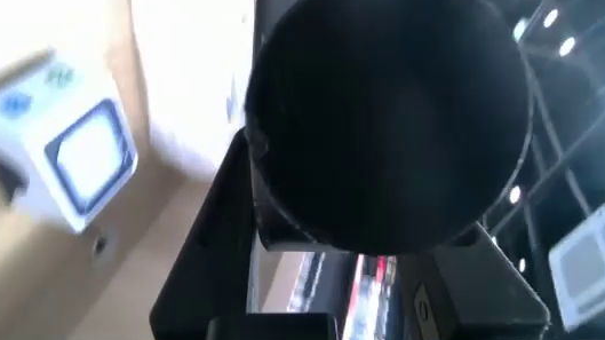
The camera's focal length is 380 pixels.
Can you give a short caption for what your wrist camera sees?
Dark rounded object at the gripper, blurry indoor background
the depth at the point at (70, 161)? Tell me briefly.
The depth is 290 mm.
Assess if the spot at (33, 21) is at a larger distance from the camera than the spot at (16, 282).
no
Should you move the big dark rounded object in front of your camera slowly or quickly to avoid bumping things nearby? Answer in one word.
Slowly
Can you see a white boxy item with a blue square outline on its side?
Yes, there is one on the left side of the view.
Work out how far the spot at (73, 121) is from the point at (70, 161). Tell me briefly.
Straight line: 34 mm.
